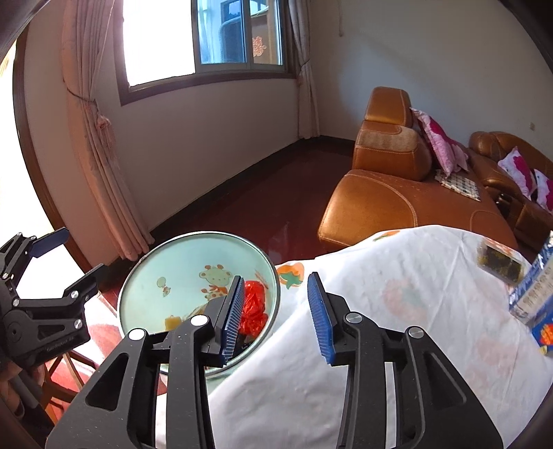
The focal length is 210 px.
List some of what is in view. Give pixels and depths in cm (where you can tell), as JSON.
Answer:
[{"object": "white cloth", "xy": [397, 293], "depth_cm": 20.2}, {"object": "blue carton", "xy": [539, 296]}, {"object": "orange-red bag", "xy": [254, 307]}]

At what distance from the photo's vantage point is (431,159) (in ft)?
3.19

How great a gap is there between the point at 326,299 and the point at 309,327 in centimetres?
10.8

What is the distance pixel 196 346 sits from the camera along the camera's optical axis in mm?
63

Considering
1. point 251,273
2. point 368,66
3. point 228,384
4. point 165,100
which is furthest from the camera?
point 368,66

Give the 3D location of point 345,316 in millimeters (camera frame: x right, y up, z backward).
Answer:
(29, -36, -78)

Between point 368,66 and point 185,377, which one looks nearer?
point 185,377

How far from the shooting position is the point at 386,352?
61 mm

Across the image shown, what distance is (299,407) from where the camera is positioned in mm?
121

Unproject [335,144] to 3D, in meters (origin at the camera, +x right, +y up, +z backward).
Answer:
(0.766, 1.015, -2.426)

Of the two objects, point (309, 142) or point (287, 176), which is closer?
point (287, 176)

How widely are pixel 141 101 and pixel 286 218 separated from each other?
3.746 feet

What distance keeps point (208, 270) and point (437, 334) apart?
361 millimetres

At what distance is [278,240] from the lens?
4.091ft

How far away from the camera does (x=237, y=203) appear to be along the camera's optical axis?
1.58 metres

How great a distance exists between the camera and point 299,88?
1998 millimetres

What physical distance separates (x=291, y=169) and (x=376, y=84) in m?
1.44

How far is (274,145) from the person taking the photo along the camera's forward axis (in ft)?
6.65
